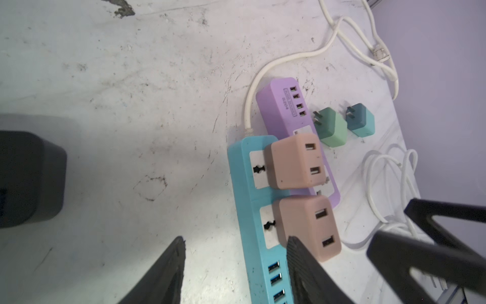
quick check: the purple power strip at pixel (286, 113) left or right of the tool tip Hmm, right.
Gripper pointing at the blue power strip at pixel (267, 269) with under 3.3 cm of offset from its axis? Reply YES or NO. NO.
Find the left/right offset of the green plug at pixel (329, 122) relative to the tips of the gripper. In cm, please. Looks like 13.3 cm right.
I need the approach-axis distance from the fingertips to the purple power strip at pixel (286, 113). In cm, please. Something like 13.3 cm.
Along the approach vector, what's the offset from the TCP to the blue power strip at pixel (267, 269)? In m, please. Roughly 0.028 m ahead of the tips.
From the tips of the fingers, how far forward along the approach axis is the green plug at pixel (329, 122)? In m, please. 0.171 m or so.
